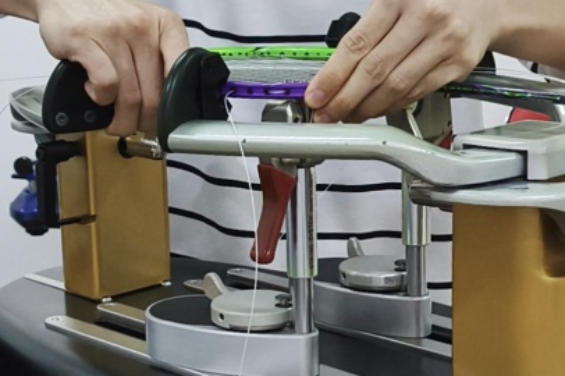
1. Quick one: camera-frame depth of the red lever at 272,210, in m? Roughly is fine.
1.3
